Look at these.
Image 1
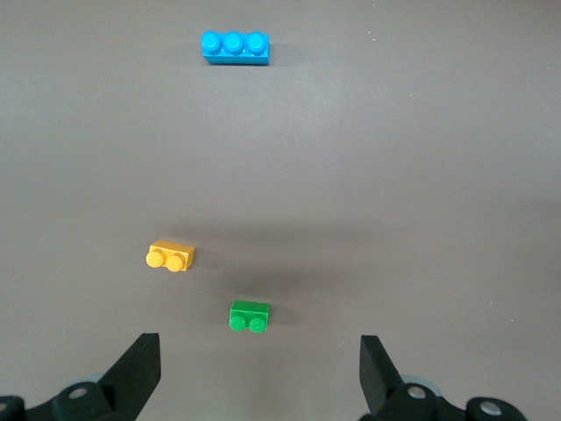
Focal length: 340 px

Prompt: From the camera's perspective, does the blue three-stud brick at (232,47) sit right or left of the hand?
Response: left

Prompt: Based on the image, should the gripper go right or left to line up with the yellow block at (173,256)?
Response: left

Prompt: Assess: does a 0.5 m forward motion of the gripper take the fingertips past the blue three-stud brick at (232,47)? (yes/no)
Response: yes

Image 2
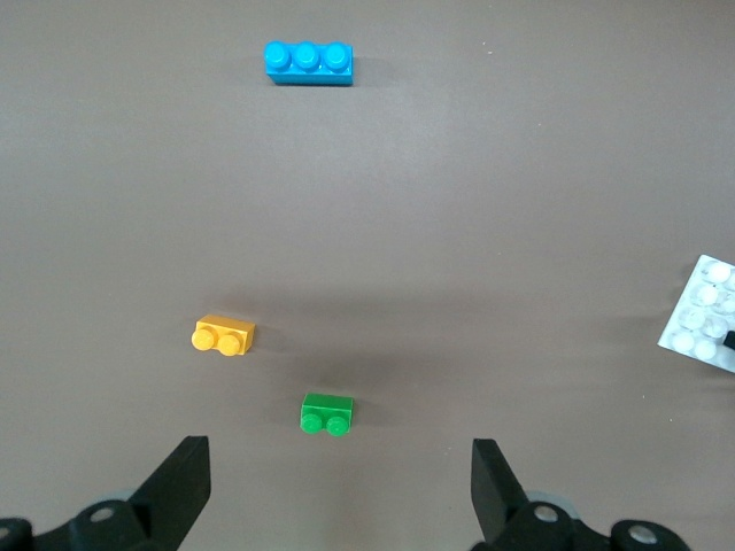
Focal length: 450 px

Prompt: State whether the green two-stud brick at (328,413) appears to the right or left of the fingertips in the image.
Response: left

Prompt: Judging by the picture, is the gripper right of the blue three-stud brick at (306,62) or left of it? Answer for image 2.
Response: right

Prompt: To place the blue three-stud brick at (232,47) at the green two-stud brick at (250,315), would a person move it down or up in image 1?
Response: down

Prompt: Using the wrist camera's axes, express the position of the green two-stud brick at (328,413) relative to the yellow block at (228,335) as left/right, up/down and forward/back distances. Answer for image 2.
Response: right by 0.115 m; down by 0.099 m; forward by 0.028 m

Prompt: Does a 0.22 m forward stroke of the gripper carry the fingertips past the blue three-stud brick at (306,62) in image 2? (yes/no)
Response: no

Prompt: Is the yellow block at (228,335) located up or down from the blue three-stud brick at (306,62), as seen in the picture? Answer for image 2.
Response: down

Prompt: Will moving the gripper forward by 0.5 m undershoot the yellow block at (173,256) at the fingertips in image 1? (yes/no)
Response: no

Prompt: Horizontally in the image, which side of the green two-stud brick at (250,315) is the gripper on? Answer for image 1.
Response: right

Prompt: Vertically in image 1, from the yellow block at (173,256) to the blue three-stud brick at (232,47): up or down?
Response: up

